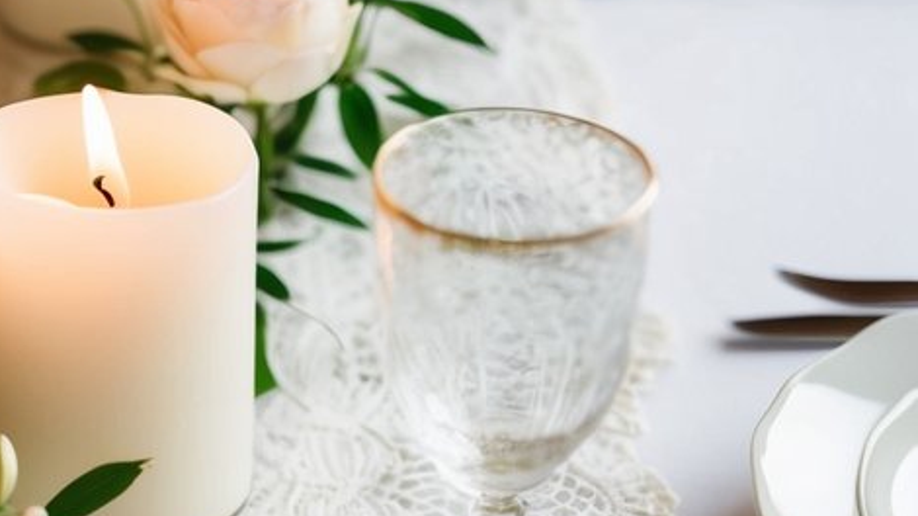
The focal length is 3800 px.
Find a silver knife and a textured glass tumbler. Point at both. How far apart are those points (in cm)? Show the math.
Silver knife: at (807, 327), depth ≈ 107.7 cm
Textured glass tumbler: at (506, 397), depth ≈ 91.0 cm
Offset in the image plane ≈ 10.4 cm
Depth offset = 107.7 − 91.0 = 16.7 cm
Distance = √(offset in the image plane² + depth offset²) = √(10.4² + 16.7²) = 19.7 cm
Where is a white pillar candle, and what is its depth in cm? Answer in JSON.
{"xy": [116, 301], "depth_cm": 96.2}
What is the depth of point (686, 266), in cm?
111.7
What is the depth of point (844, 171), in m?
1.161
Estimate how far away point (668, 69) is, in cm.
122.9
